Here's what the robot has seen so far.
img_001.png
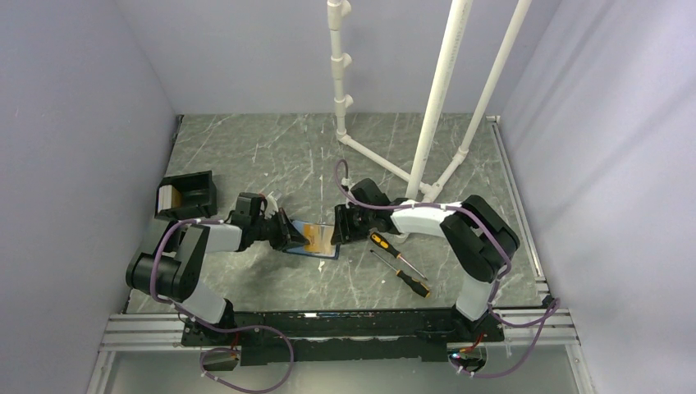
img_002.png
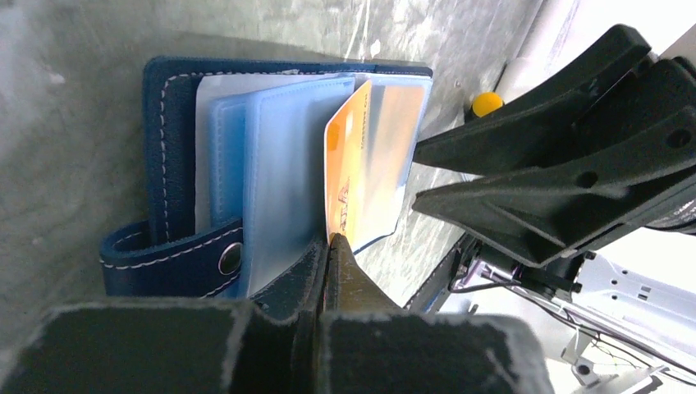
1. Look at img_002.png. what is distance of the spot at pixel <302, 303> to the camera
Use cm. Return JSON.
{"answer_cm": 7.7}
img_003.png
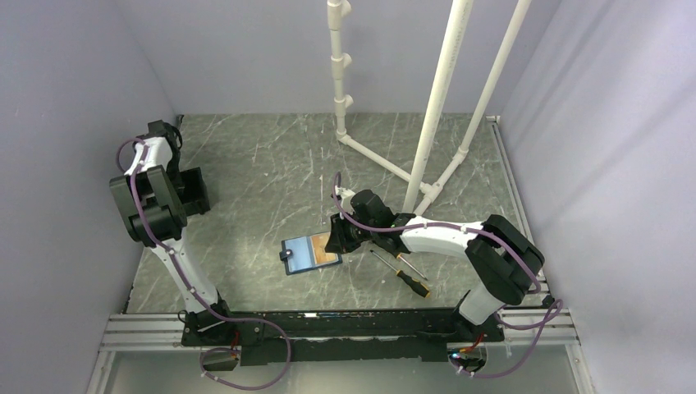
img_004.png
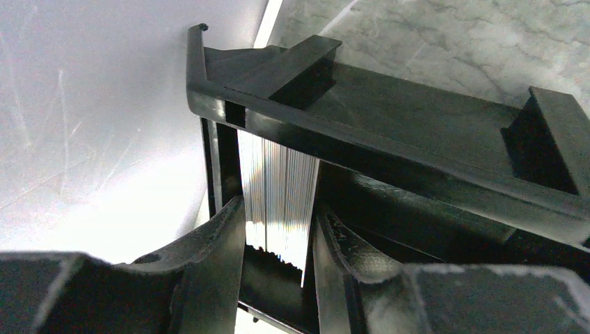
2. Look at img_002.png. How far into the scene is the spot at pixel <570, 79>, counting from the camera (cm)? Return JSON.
{"answer_cm": 18.0}
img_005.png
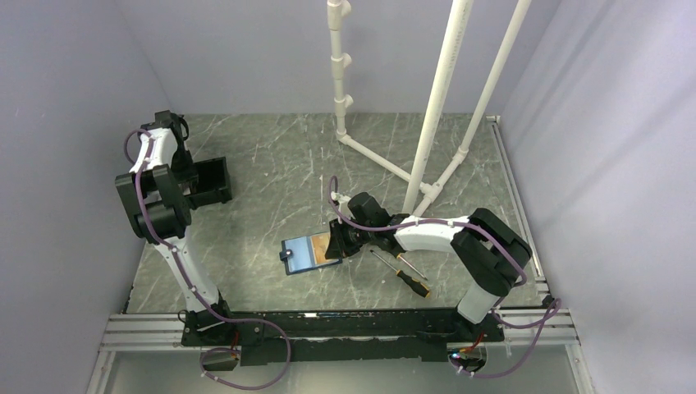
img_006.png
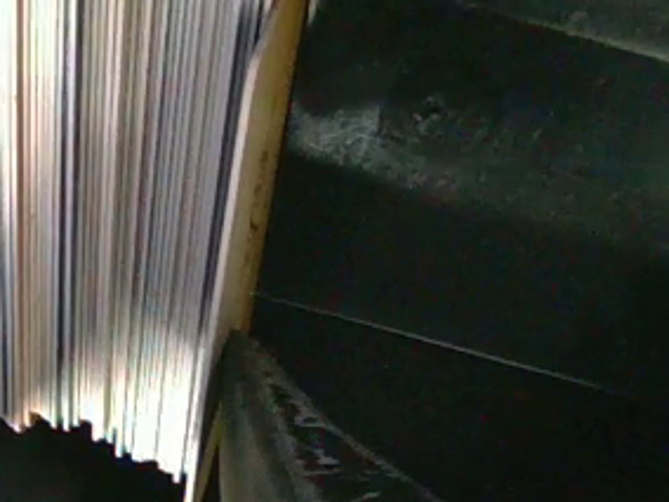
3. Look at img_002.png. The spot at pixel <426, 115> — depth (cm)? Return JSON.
{"answer_cm": 22.2}
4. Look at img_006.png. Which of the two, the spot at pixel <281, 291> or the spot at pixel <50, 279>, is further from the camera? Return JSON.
{"answer": "spot at pixel <281, 291>"}
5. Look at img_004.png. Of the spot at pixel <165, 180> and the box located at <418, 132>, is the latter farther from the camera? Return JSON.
{"answer": false}
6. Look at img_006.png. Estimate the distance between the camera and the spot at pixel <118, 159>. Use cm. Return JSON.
{"answer_cm": 11.1}
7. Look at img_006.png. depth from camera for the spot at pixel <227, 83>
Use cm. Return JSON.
{"answer_cm": 10.4}
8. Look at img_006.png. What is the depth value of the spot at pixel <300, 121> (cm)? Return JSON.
{"answer_cm": 17.6}
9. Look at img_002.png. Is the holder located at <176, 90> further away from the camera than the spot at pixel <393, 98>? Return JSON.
{"answer": false}
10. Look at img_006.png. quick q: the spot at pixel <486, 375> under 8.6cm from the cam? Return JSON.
{"answer": false}
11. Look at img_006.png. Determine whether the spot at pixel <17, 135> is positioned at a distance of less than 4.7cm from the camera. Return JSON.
{"answer": false}
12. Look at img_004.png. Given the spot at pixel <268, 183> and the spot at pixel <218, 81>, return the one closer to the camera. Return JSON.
{"answer": "spot at pixel <218, 81>"}
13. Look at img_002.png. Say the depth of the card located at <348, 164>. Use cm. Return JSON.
{"answer_cm": 14.9}
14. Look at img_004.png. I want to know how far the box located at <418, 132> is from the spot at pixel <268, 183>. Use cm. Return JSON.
{"answer_cm": 6.2}
